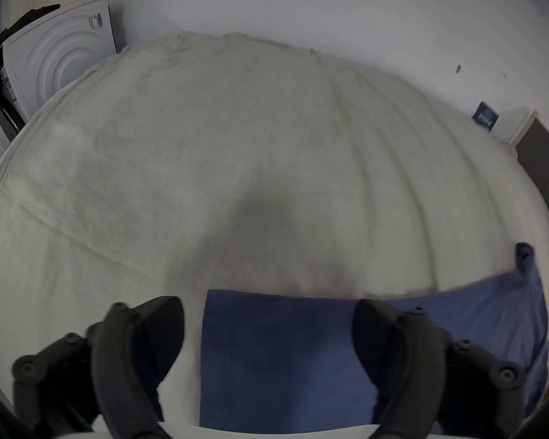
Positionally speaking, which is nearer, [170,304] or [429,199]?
[170,304]

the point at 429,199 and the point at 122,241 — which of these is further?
the point at 429,199

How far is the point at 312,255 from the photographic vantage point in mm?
142

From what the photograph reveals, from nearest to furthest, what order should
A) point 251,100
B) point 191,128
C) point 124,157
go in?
point 124,157
point 191,128
point 251,100

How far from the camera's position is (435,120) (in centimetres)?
34.0

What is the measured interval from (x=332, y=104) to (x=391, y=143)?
107mm

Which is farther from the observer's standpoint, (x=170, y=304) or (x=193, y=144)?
(x=193, y=144)

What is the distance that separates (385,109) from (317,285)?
34.9cm

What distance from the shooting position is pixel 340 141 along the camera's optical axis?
0.694ft

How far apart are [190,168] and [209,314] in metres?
0.127

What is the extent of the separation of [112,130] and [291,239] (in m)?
0.264

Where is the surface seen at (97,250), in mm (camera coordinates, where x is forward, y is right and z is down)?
(121, -146, 28)

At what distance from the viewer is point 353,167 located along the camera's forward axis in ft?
0.628

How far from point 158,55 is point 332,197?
0.588 metres

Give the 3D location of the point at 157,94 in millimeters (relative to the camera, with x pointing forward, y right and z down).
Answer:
(235, -184, -194)

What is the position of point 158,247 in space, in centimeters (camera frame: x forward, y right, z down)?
(13.2, -8.6, 2.2)

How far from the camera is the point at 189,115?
210 millimetres

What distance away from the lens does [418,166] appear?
215 mm

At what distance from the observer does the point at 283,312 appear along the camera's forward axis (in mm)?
119

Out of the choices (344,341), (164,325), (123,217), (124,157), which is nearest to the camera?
(164,325)

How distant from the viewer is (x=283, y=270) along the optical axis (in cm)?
13.5

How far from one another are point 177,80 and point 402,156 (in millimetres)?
376

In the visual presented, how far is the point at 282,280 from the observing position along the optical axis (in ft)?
0.433
